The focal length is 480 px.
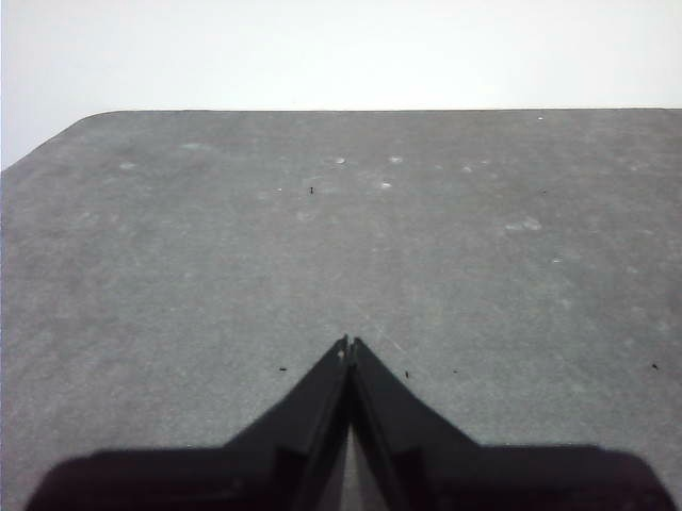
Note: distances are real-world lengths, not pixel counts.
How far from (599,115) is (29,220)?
28.13 inches

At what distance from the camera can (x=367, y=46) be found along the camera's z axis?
68.0 cm

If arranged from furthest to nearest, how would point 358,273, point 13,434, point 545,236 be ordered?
point 545,236, point 358,273, point 13,434

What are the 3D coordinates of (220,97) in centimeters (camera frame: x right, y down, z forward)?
(-19.0, -23.5, 71.7)

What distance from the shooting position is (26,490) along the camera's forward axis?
0.725 feet

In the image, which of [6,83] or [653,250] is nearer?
[653,250]

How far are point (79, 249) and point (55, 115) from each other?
17.52 inches

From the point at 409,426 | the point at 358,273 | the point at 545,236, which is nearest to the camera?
the point at 409,426

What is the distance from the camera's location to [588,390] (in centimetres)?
27.0

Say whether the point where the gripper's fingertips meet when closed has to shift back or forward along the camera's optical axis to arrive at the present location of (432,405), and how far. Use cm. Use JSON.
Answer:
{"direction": "forward", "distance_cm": 12.9}

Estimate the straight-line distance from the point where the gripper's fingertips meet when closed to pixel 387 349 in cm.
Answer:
16.9

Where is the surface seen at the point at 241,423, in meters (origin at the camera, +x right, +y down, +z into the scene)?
(-0.056, 0.087, 0.253)

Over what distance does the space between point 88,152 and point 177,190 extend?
17.3 cm

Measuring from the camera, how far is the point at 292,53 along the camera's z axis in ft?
2.246

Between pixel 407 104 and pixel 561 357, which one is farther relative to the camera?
pixel 407 104

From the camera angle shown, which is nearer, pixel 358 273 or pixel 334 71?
pixel 358 273

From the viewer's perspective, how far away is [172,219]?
0.438 metres

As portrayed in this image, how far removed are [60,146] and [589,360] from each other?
0.621 metres

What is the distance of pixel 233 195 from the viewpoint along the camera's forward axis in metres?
0.482

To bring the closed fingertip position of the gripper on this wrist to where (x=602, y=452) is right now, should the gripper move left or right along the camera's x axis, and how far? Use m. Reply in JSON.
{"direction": "right", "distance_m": 0.030}

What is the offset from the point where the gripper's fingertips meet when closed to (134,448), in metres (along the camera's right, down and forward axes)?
(-0.106, 0.068, 0.107)

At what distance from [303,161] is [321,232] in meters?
0.166

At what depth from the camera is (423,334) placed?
308 millimetres

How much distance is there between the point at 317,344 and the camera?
0.301 m

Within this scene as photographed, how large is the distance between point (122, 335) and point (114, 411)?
62mm

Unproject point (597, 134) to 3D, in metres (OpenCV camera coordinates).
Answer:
(0.319, -0.157, 0.626)

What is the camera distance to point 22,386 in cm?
27.3
